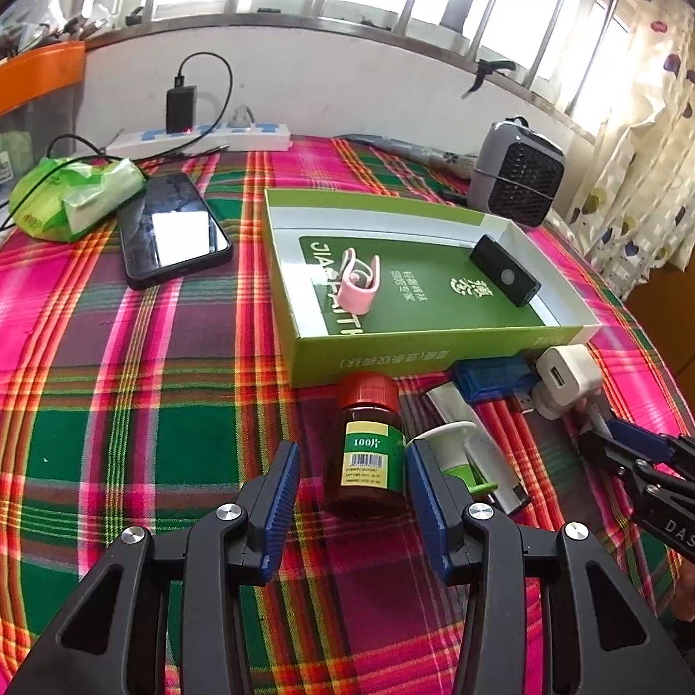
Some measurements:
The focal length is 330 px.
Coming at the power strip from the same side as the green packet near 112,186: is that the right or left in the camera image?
left
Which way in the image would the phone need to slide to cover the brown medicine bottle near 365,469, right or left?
right
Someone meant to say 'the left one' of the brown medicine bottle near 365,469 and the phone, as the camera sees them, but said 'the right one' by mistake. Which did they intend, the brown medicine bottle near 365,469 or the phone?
the phone
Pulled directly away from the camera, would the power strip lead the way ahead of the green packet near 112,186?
yes
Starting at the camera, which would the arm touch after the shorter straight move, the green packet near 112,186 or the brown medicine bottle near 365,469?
the brown medicine bottle
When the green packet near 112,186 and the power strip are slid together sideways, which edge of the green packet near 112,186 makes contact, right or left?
right
